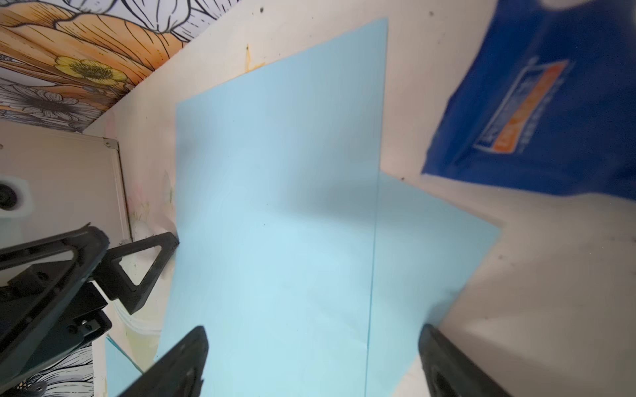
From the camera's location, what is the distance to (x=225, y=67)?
0.612ft

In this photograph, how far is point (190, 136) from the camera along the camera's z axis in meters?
0.221

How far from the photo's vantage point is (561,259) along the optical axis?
0.078 meters

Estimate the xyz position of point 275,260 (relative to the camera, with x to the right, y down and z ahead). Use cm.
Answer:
(-2.7, 3.6, 15.9)

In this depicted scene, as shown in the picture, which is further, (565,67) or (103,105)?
(103,105)

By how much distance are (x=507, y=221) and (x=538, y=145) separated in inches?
1.07

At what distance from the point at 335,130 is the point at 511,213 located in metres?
0.088

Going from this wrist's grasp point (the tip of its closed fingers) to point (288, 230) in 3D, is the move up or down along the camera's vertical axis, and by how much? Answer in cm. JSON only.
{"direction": "up", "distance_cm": 3.6}

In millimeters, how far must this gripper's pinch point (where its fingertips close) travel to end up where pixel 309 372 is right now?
70

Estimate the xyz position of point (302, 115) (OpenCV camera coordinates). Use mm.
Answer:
(-6, -54, 141)

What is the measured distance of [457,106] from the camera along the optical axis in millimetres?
94

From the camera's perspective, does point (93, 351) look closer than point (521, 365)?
No

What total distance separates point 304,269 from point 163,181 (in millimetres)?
216

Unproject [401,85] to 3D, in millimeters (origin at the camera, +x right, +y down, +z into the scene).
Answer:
(43, -54, 107)

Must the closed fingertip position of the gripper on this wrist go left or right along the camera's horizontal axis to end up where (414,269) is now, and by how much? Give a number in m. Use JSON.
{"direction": "right", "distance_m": 0.048}

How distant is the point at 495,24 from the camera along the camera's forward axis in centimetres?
8.6

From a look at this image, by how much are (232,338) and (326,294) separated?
11.1 cm

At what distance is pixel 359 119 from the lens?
4.71 inches

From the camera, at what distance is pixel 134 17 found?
0.185m

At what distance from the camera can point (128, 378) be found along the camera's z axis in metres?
0.365

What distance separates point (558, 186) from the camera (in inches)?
3.04

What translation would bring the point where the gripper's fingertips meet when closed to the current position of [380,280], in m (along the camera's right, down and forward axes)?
(0.035, -0.015, 0.020)

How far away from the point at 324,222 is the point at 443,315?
0.072 meters

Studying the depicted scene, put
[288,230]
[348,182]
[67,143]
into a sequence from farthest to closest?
[67,143] > [288,230] > [348,182]

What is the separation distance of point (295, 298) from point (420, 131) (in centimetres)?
11.8

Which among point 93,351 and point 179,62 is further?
point 93,351

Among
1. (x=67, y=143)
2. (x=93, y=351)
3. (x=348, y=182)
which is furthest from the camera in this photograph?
(x=93, y=351)
